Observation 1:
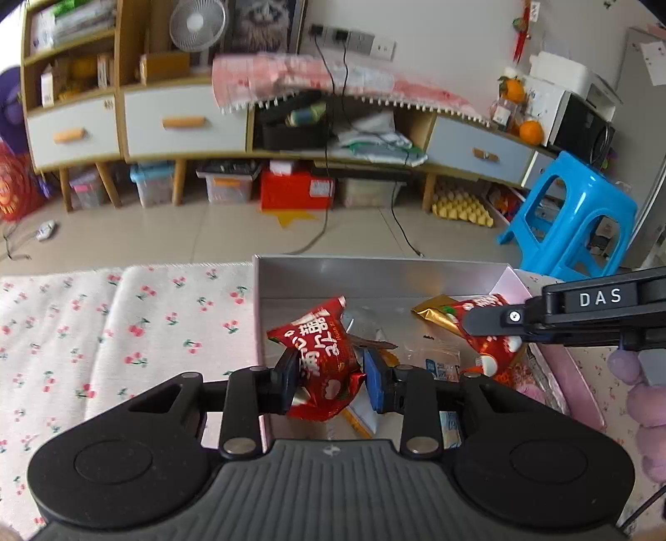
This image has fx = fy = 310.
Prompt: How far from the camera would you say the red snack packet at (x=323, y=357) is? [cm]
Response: 14.1 cm

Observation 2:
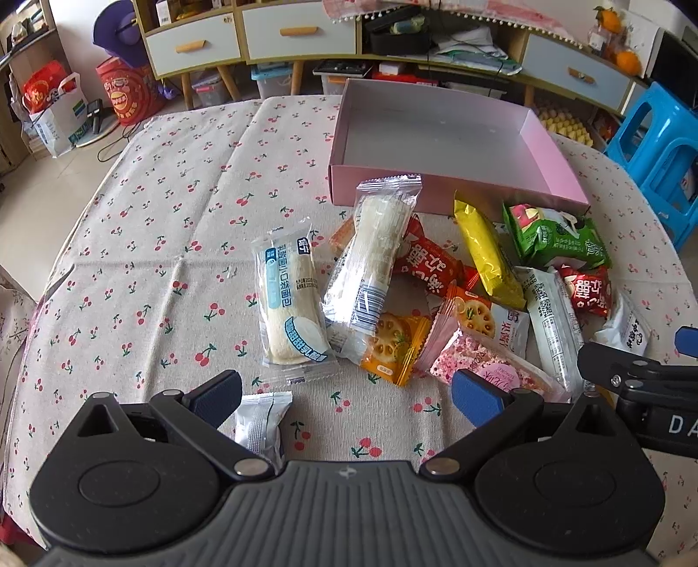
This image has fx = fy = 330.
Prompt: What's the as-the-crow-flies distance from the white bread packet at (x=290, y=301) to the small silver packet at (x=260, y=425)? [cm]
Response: 8.2 cm

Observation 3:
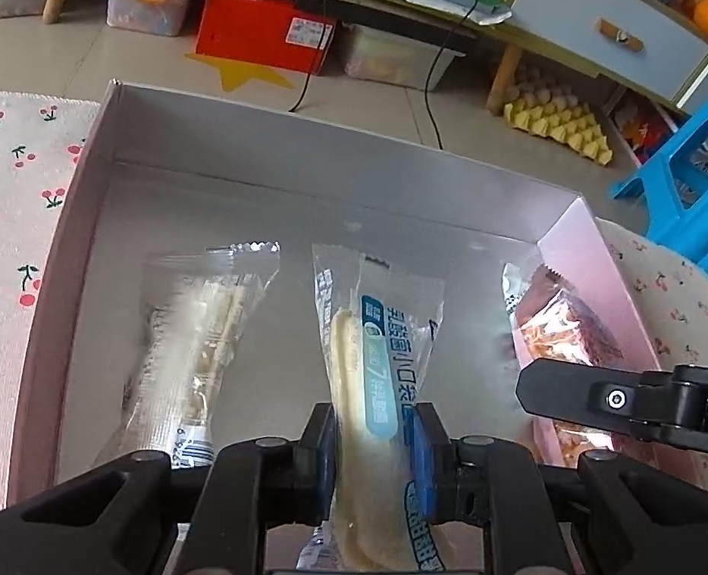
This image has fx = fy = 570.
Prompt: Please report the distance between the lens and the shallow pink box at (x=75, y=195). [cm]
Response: 17.2 cm

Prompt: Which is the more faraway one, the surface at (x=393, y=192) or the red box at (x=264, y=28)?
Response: the red box at (x=264, y=28)

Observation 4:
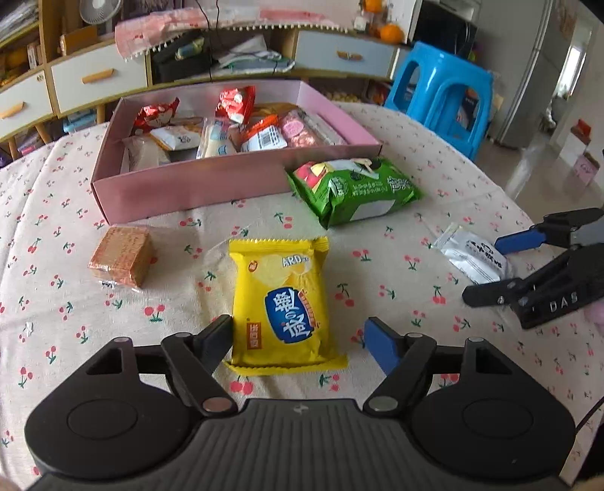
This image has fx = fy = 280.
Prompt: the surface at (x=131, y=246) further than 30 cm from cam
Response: no

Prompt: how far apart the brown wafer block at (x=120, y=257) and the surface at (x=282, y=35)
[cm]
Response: 114.3 cm

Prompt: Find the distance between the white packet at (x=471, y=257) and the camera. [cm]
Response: 20.9 cm

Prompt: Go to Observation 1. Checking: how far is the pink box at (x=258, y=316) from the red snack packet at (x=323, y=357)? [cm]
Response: 5.8 cm

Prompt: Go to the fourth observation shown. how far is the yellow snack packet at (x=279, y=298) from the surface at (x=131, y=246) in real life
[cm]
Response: 10.3 cm

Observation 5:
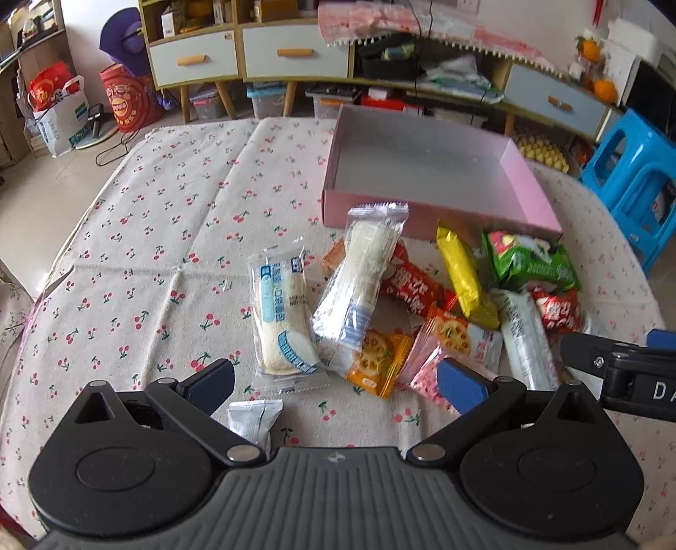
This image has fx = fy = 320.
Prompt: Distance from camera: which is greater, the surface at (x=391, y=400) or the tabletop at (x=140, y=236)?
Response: the tabletop at (x=140, y=236)

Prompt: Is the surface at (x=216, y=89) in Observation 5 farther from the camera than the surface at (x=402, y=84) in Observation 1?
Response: yes

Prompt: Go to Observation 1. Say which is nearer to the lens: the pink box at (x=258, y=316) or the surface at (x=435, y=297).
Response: the pink box at (x=258, y=316)

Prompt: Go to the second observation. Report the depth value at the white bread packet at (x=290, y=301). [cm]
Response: 21.2 cm

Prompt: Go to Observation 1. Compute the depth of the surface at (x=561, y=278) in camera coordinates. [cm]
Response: 76.2 cm

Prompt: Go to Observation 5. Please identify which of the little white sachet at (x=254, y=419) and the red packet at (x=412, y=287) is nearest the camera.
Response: the little white sachet

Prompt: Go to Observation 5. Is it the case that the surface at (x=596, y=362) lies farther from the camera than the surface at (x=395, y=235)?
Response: no

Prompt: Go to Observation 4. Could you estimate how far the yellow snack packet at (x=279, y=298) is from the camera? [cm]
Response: 15.0 cm

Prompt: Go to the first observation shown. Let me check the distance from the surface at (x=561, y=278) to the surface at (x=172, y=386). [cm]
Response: 102.0 cm

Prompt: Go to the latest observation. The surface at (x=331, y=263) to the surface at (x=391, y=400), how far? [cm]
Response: 11.7 cm

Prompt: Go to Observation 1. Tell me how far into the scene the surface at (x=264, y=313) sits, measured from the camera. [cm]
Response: 23.7 cm

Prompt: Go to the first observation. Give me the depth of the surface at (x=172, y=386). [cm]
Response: 8.3 cm

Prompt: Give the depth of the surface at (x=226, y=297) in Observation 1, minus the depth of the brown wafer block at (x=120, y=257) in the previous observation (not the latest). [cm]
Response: 9.3 cm

